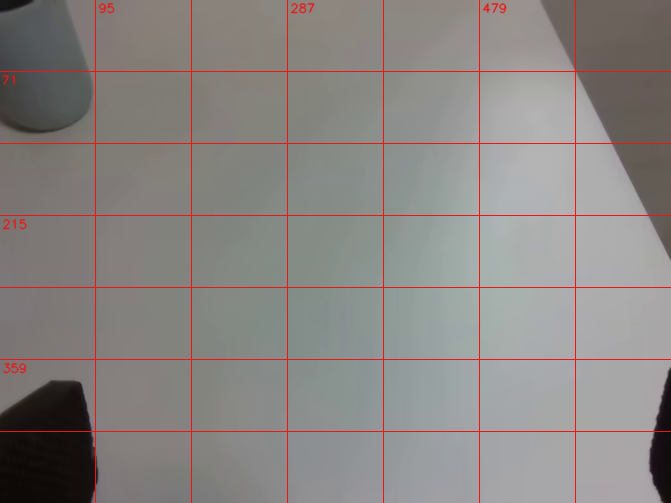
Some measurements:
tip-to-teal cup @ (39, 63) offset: left: 18.5 centimeters, up: 3.6 centimeters, forward: 30.9 centimeters
